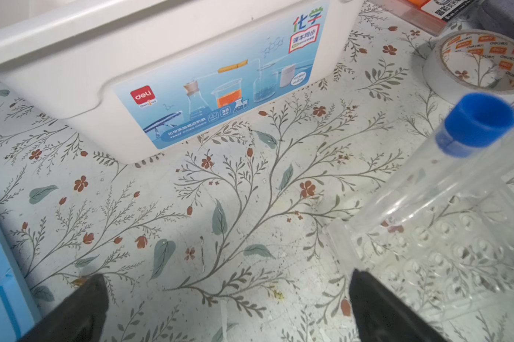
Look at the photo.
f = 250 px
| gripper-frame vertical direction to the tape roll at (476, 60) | up |
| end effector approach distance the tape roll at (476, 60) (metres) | 0.235 |
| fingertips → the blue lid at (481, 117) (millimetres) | 103 |
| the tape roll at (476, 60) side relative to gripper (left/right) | right |
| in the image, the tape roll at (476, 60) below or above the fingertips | above |
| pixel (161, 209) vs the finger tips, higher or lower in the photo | higher |
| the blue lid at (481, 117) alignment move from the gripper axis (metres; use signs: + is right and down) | 0.084, -0.058 |
